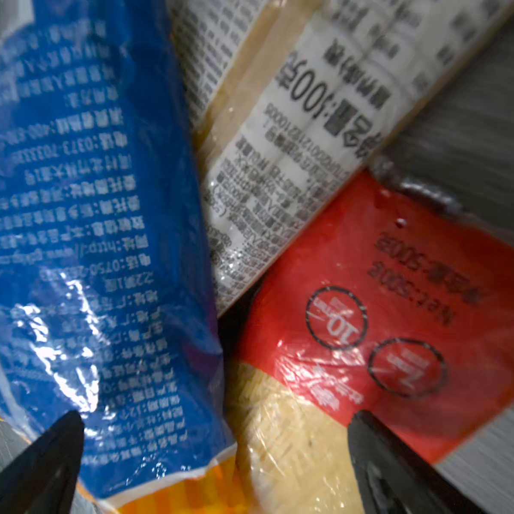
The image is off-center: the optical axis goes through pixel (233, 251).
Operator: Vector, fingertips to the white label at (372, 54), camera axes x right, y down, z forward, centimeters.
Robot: (3.9, -9.8, -2.3)
